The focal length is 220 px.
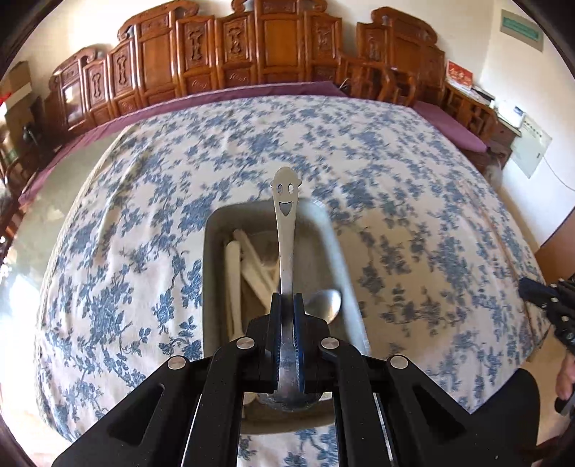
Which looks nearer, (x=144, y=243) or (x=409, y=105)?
(x=144, y=243)

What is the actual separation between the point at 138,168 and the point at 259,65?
1.002 m

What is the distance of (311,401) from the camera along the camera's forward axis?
102 mm

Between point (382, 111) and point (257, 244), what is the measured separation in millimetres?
592

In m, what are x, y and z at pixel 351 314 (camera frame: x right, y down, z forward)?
(0.053, 0.066, 0.169)

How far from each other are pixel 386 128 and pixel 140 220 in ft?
1.863

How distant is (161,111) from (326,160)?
3.248ft

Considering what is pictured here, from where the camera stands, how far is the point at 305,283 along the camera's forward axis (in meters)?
0.229

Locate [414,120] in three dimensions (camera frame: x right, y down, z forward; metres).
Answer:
(0.401, -0.364, 0.554)

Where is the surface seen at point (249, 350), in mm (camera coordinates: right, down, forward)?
(-14, 44, 74)

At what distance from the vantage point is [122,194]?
31.5 cm

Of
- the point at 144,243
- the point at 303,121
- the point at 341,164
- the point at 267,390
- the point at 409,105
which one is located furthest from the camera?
the point at 409,105

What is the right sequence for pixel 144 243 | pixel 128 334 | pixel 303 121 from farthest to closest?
1. pixel 303 121
2. pixel 144 243
3. pixel 128 334

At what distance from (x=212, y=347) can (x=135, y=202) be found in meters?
0.287

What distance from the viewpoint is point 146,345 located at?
0.176 m

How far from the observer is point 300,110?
50.9cm

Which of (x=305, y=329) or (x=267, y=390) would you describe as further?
(x=305, y=329)

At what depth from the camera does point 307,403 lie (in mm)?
101

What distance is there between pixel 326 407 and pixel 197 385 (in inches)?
5.70

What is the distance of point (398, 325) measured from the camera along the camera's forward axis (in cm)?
20.0

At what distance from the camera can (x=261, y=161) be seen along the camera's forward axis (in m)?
0.359

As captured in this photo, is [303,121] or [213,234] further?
[303,121]

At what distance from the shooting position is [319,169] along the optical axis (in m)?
0.350
